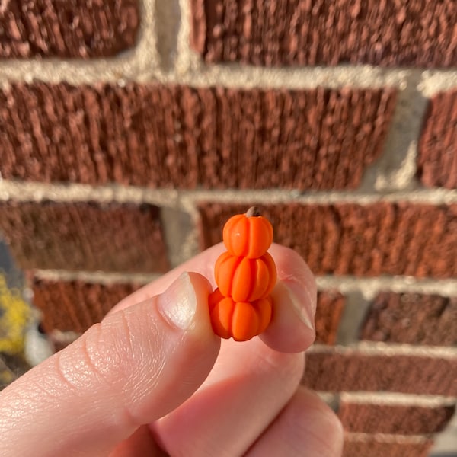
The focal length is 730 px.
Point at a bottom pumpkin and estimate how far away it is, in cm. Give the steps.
Position in the image: (238, 316)
Edge pixels: (209, 314), (270, 319)
Size in the image = sqrt((270 - 209)^2 + (319 - 314)^2) = 61 px
Actual size: about 1.2 cm
Distance from the camera = focal length * actual size / size in the image = 730 * 1.2 / 61 = 14.4 cm
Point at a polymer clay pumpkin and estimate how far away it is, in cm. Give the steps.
Position in the image: (244, 278)
Edge pixels: (238, 340), (251, 208)
Size in the image = sqrt((251 - 238)^2 + (340 - 208)^2) = 133 px
Actual size: about 2.5 cm
Distance from the camera = focal length * actual size / size in the image = 730 * 2.5 / 133 = 13.7 cm
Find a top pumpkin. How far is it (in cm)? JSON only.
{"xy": [247, 234], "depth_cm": 13.4}
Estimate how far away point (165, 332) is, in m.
0.144
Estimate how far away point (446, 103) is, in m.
0.166
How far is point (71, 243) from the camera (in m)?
0.201
